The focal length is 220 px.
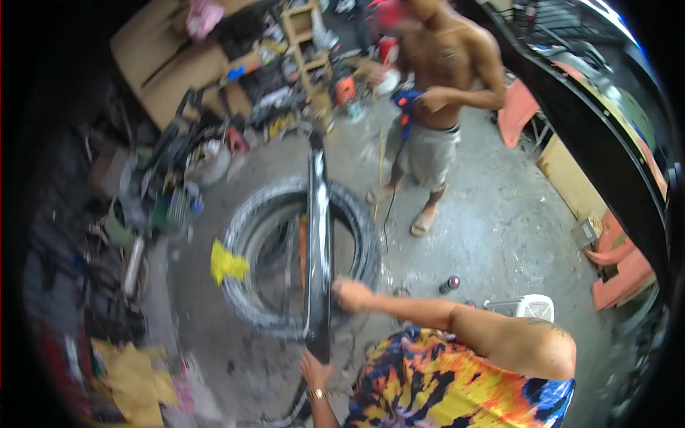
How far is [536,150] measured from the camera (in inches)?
67.10

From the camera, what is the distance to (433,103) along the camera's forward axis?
659 millimetres

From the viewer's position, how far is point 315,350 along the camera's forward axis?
59.0 cm

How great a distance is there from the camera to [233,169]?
241.2 cm

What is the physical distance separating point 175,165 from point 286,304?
2391mm

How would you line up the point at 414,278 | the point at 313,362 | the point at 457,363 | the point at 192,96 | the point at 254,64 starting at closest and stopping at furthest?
the point at 457,363, the point at 313,362, the point at 414,278, the point at 254,64, the point at 192,96

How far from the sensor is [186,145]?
6.558 feet

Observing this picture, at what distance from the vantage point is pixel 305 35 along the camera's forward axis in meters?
2.085

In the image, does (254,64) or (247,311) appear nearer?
(247,311)

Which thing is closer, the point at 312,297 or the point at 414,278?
the point at 312,297

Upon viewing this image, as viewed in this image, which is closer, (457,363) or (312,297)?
(457,363)

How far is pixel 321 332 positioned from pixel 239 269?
17.75 inches

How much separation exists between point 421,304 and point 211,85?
288.7cm

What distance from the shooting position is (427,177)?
1.122 m

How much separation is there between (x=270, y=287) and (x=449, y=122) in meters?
1.565

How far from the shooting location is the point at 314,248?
731 millimetres

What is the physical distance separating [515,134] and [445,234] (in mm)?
1473

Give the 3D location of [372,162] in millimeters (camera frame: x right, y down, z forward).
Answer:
(214, -528, 1999)

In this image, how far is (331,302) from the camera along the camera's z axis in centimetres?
64.1

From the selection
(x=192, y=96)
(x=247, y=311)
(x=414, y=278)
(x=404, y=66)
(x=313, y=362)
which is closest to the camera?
(x=313, y=362)

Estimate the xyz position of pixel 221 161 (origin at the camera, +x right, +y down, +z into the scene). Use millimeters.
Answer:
(-1557, -696, 2256)

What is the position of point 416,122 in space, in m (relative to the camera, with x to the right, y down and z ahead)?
(0.303, -0.437, 0.890)

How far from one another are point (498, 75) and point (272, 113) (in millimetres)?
2580
